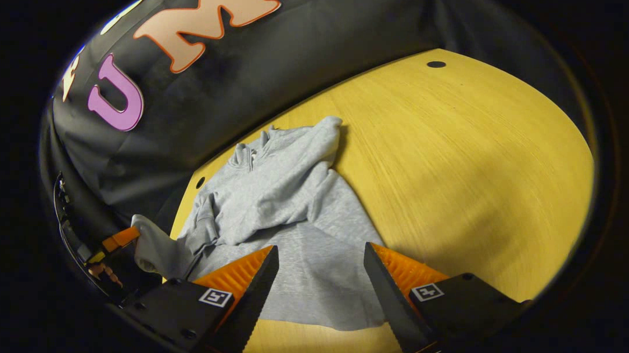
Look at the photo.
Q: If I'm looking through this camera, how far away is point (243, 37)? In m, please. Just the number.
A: 0.355
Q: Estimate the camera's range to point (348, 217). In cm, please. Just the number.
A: 21.7
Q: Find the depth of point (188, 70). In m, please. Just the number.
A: 0.372
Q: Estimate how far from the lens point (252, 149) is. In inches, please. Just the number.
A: 20.2
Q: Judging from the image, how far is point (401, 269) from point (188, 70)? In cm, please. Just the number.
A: 66.7
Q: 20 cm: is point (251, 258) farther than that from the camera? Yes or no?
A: no
